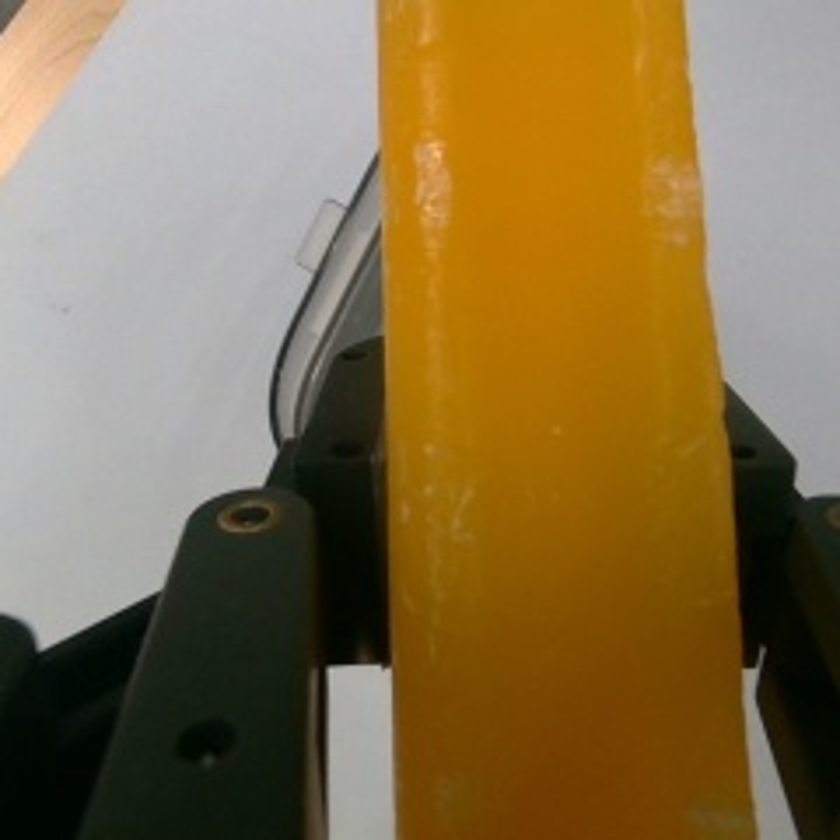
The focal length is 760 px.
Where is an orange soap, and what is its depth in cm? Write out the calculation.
Pixel: (561, 530)
Opposite edges: (389, 424), (718, 414)
Size in pixels = sqrt((718 - 389)^2 + (424 - 414)^2) = 329 px
Actual size ≈ 3.3 cm
Depth = focal length * actual size / size in pixels = 760 * 3.3 / 329 = 7.6 cm
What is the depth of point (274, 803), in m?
0.05
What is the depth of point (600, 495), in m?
0.07
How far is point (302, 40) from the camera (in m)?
0.29
